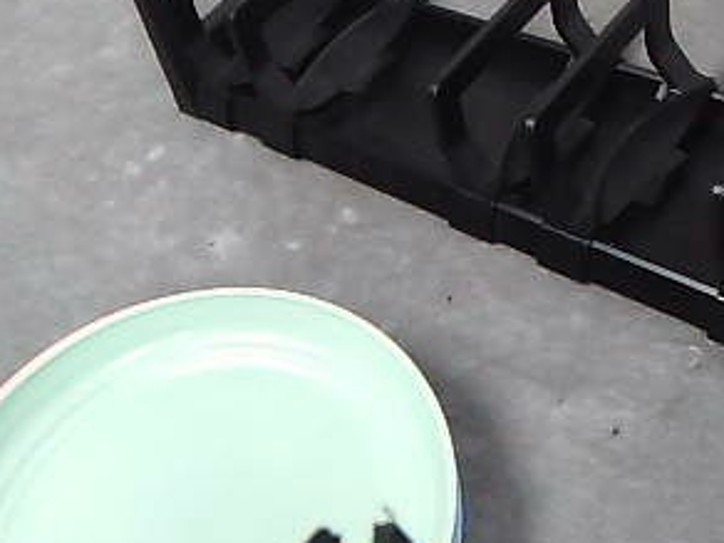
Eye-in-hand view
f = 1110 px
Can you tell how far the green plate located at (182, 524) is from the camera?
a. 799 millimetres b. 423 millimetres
b. 423 millimetres
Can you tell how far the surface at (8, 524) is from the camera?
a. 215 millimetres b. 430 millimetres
b. 430 millimetres
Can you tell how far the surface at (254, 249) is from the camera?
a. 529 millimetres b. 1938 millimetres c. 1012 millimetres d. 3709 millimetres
a. 529 millimetres
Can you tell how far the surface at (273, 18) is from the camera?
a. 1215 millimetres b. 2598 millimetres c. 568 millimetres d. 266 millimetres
c. 568 millimetres
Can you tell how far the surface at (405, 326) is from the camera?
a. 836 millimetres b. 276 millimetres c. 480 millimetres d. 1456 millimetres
c. 480 millimetres
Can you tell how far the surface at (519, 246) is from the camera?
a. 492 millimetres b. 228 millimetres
a. 492 millimetres
